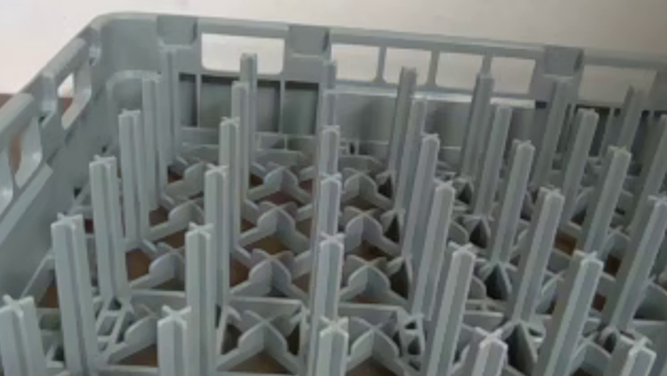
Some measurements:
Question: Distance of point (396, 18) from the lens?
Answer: 608 mm.

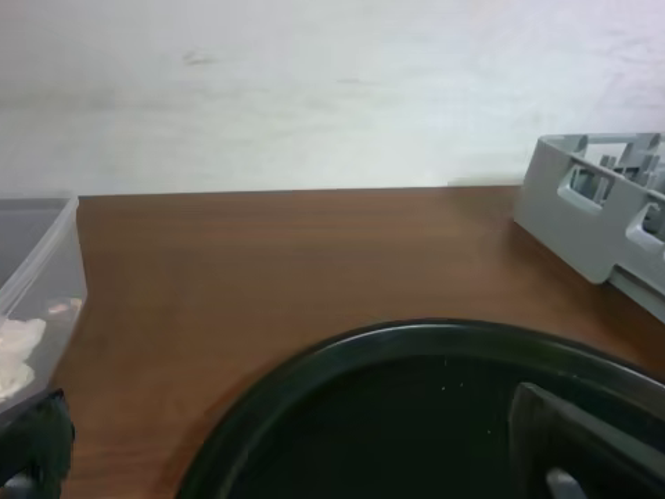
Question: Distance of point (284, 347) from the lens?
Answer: 353 mm.

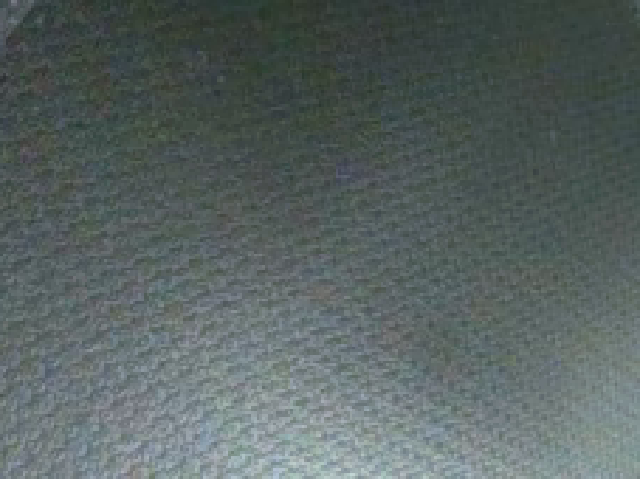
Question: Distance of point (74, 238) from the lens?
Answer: 235 mm.

